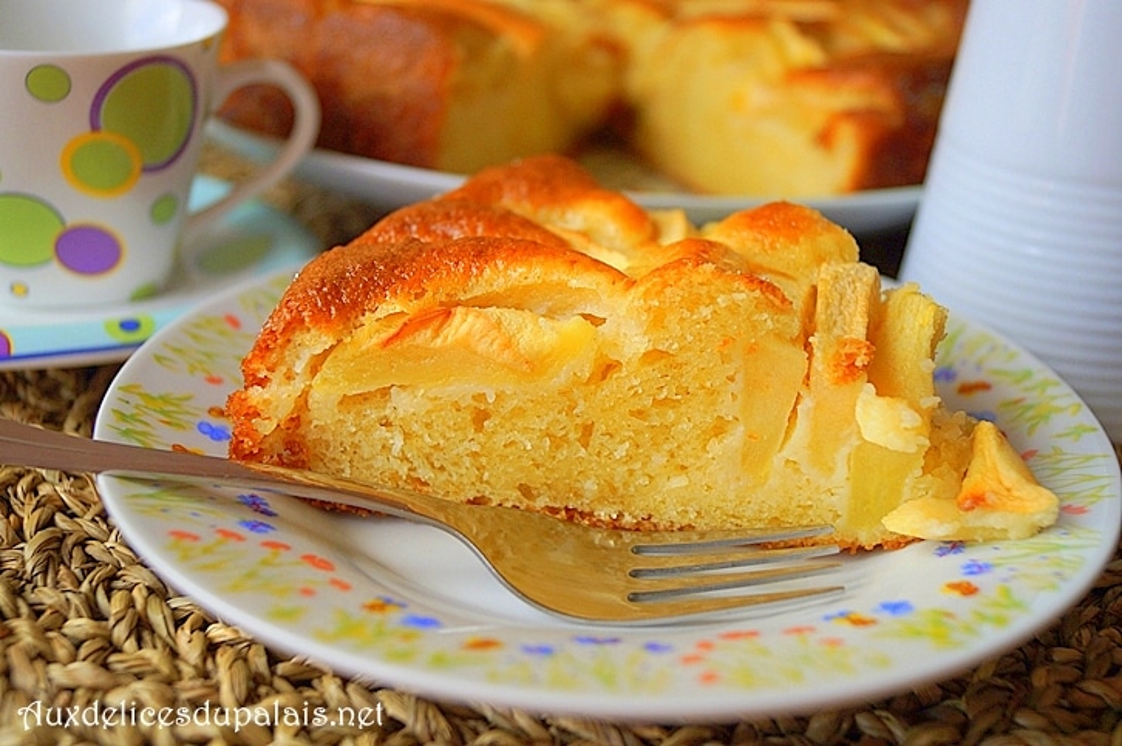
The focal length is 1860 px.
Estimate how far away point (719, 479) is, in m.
0.279
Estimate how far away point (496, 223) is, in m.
0.296
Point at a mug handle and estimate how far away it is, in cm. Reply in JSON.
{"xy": [286, 150], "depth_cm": 36.5}
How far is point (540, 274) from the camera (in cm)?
27.8
